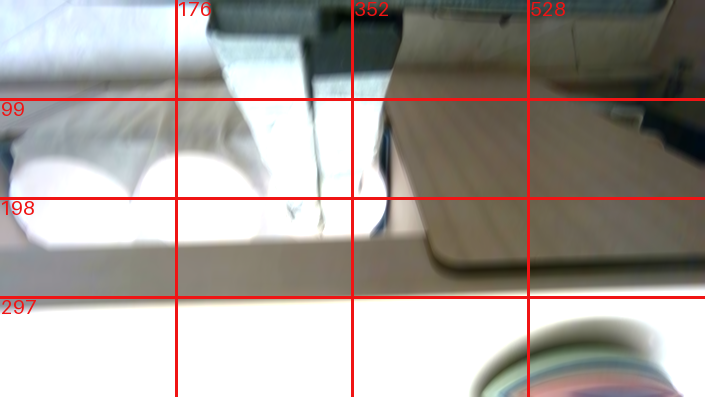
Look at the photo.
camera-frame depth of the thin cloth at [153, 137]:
702 millimeters.
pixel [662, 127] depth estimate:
1000 millimeters.
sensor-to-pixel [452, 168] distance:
492 millimeters.
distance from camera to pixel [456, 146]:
557 millimeters.
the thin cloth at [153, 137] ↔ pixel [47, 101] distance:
510 millimeters.
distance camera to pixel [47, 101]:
940 millimeters.
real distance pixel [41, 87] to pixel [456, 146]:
1244 millimeters.
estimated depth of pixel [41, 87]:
1057 millimeters.
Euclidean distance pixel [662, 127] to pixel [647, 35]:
286 millimeters.
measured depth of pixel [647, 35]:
1041 millimeters.
